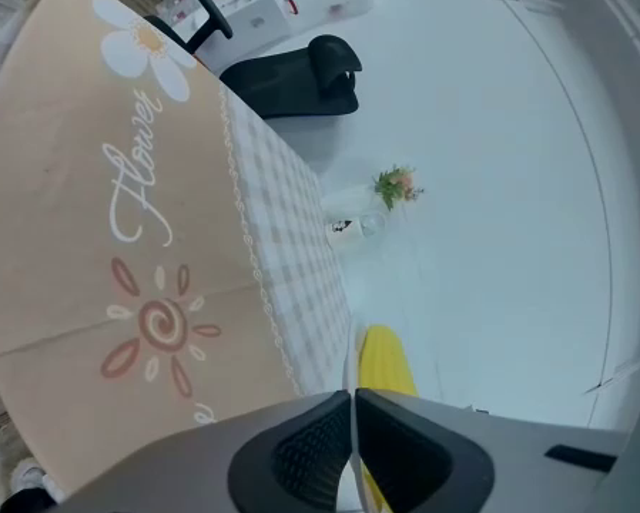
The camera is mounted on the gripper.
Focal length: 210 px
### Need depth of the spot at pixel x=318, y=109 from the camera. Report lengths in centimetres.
78.4 centimetres

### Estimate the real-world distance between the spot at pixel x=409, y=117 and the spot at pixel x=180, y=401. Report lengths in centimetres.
116.8 centimetres

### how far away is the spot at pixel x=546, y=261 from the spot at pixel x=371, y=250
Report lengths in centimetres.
84.5 centimetres

